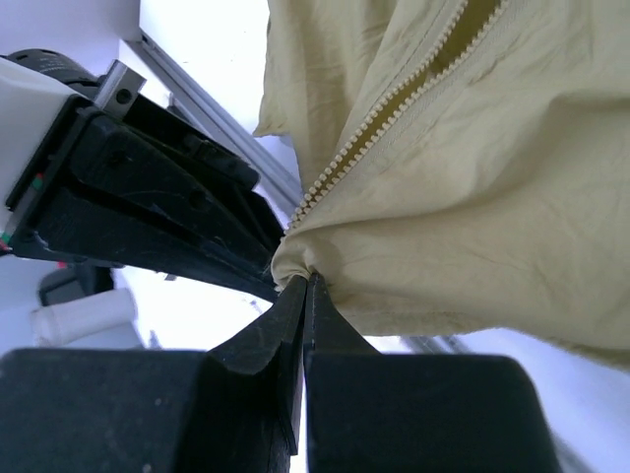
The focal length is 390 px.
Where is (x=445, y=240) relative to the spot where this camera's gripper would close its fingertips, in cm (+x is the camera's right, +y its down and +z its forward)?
(5.9, -1.6, 1.9)

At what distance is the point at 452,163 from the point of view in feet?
0.542

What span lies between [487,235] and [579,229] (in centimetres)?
4.0

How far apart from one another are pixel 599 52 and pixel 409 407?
0.184 meters

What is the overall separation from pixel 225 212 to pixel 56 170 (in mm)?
61

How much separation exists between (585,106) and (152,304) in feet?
2.614

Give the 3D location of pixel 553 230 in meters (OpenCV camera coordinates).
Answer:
(0.101, -0.002, 0.168)

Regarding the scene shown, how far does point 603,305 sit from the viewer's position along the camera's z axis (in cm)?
17.0

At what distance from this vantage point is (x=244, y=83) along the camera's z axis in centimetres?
40.4

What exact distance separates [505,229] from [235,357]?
5.47 inches

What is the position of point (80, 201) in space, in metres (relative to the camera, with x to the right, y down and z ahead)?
(-0.086, -0.011, 0.134)

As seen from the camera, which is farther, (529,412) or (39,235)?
(39,235)

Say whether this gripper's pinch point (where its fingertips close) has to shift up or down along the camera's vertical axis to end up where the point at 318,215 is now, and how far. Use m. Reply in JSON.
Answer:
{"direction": "up", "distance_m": 0.026}

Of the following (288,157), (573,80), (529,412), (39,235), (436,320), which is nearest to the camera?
(529,412)

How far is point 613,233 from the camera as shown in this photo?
0.546 ft

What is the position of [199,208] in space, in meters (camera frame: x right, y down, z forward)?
(-0.051, -0.010, 0.158)

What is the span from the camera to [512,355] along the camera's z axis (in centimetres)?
25.1

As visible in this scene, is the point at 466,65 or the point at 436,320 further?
the point at 436,320

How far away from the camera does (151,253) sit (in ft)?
0.511

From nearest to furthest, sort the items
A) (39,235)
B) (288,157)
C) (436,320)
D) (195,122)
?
1. (39,235)
2. (436,320)
3. (288,157)
4. (195,122)

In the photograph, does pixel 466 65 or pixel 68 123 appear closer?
pixel 68 123

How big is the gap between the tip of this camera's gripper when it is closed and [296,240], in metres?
0.017

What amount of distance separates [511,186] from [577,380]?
0.139m

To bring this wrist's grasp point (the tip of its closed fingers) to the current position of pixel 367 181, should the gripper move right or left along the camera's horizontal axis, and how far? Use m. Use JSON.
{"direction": "right", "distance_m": 0.024}

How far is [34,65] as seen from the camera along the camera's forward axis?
7.56 inches

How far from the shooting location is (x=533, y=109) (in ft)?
0.519

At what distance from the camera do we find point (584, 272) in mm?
171
